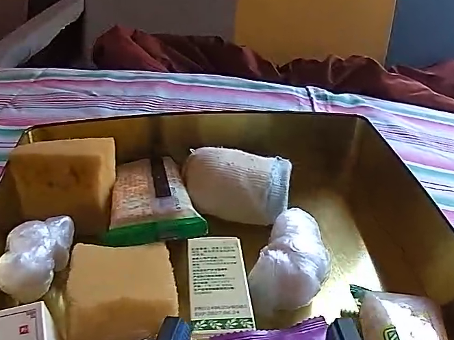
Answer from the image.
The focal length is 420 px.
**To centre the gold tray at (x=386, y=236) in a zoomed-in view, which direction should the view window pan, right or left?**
Right.

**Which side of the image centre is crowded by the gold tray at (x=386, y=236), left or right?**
Right.

